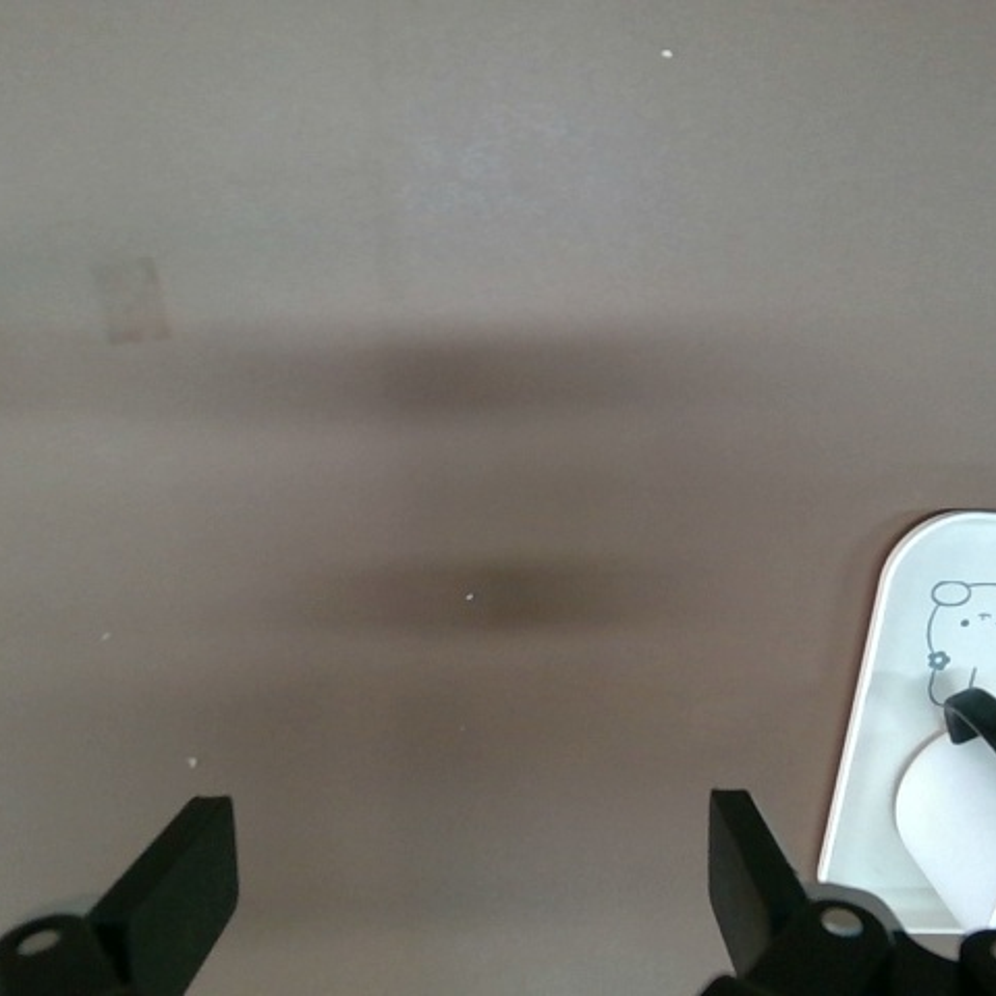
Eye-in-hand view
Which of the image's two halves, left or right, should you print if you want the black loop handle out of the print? Left
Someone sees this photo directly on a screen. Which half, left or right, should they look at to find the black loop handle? Right
